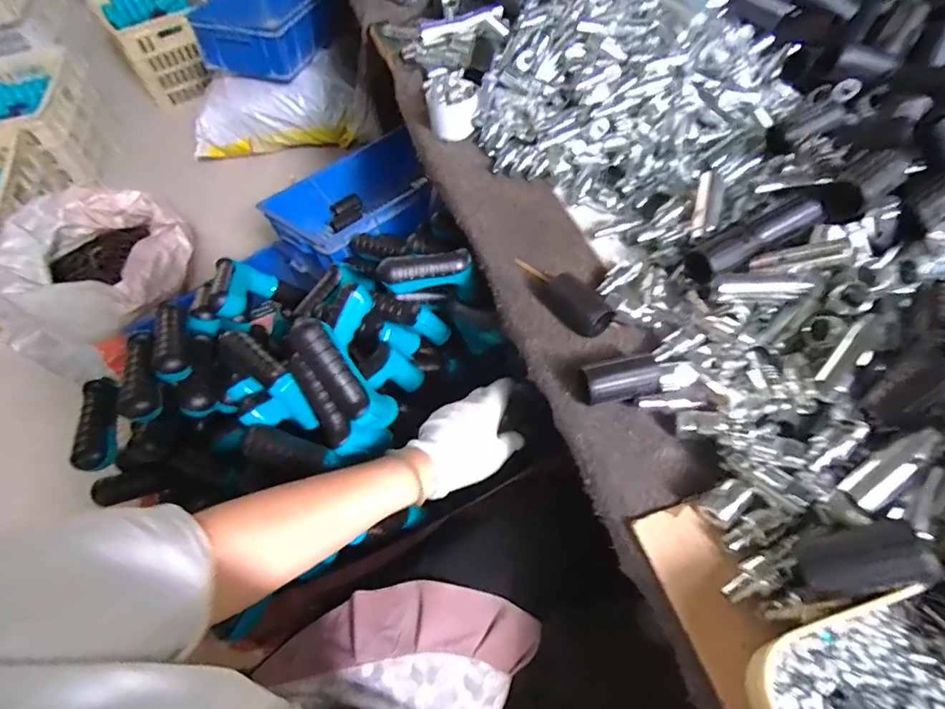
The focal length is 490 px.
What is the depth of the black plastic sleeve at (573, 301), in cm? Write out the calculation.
Endpoints: (546, 281), (606, 329)
Real size ≈ 7.2 cm
Apparent size = √((606 - 546)² + (329 - 281)²) = 77 px
Distance = focal length × real size / apparent size = 490 × 7.2 / 77 = 45.8 cm
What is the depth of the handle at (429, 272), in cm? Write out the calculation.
Endpoints: (375, 275), (473, 264)
Real size ≈ 11.2 cm
Apparent size = √((473 - 375)² + (275 - 264)²) = 99 px
Distance = focal length × real size / apparent size = 490 × 11.2 / 99 = 55.4 cm
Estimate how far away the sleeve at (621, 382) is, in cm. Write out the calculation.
Endpoints: (583, 387), (661, 368)
Real size ≈ 6.6 cm
Apparent size = √((661 - 583)² + (387 - 368)²) = 80 px
Distance = focal length × real size / apparent size = 490 × 6.6 / 80 = 40.4 cm
